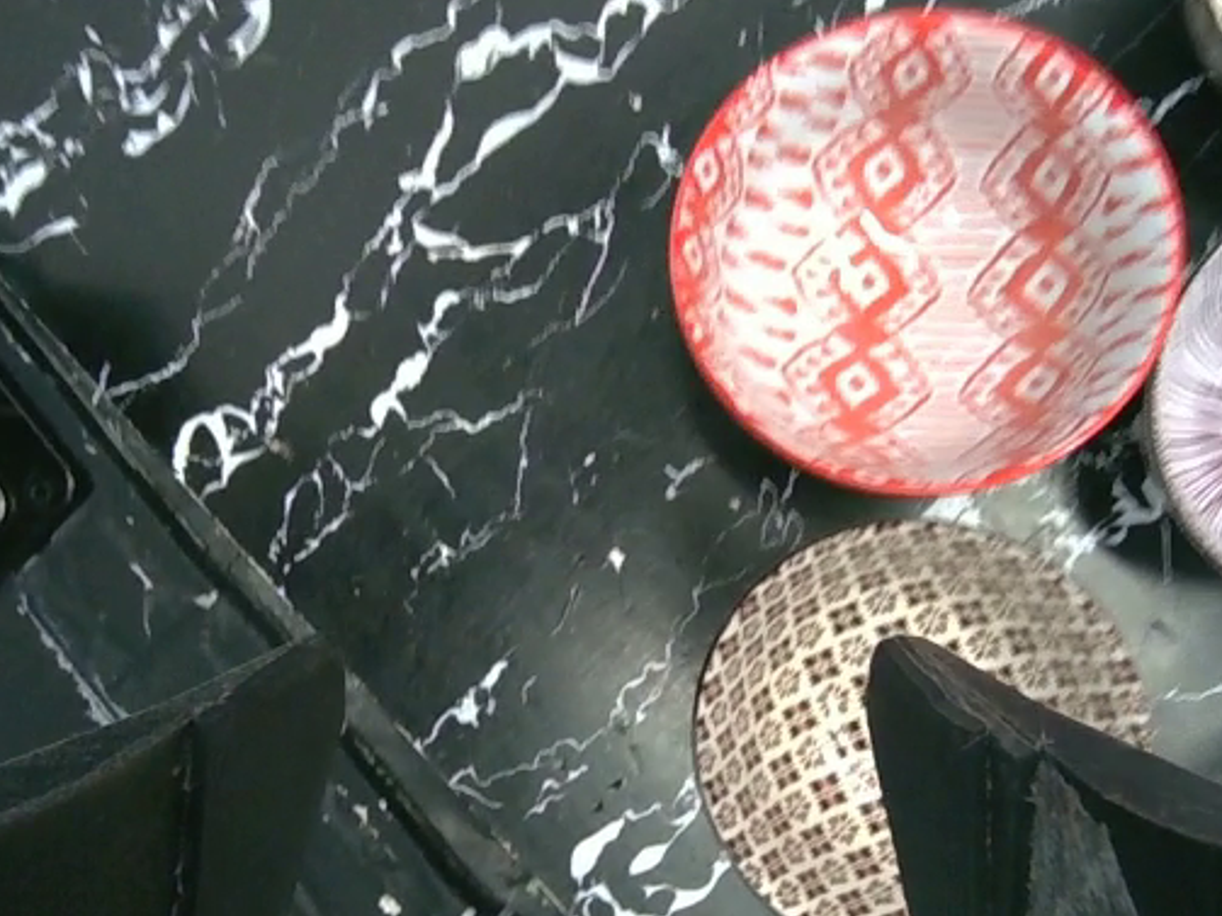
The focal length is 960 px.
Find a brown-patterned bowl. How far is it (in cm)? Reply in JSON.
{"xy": [783, 744], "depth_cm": 28.8}
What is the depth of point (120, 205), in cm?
34.8
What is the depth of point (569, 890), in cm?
32.2
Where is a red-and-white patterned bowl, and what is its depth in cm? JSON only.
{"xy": [929, 219], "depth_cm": 26.7}
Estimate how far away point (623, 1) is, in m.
0.314
